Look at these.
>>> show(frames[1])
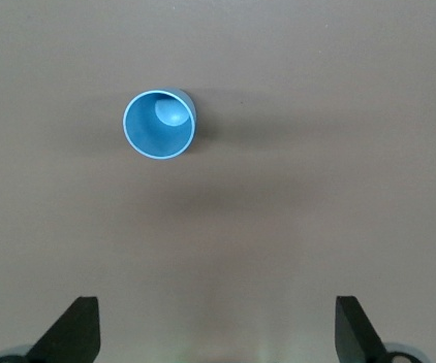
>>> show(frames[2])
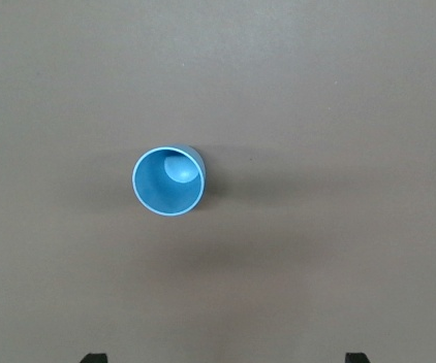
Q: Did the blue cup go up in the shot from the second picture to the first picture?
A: yes
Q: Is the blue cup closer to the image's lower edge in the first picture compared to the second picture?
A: no
